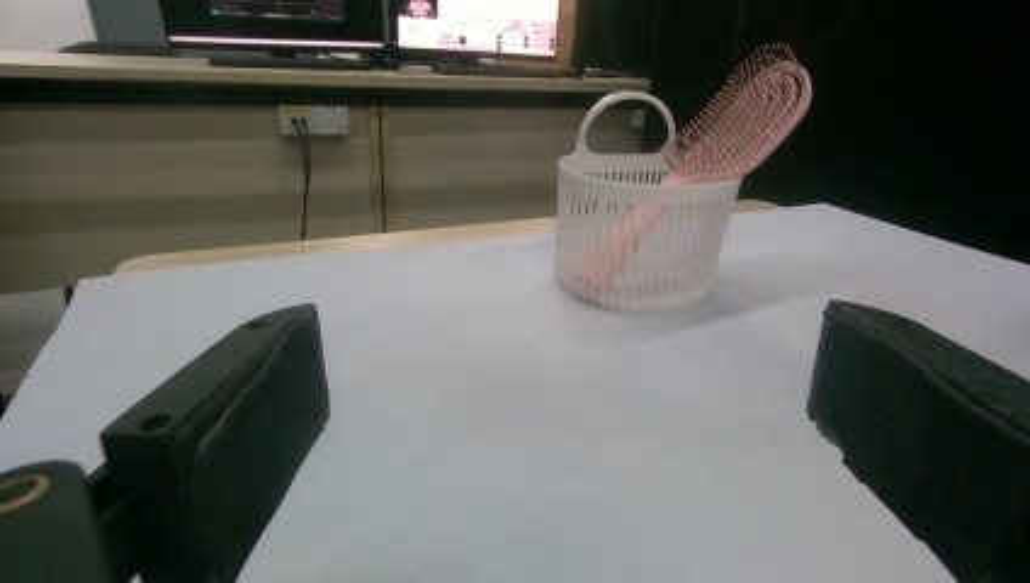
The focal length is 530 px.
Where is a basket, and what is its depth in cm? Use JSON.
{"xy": [642, 227], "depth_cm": 34.3}
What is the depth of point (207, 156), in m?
1.285
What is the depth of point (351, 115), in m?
1.385
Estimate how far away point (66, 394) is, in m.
0.261
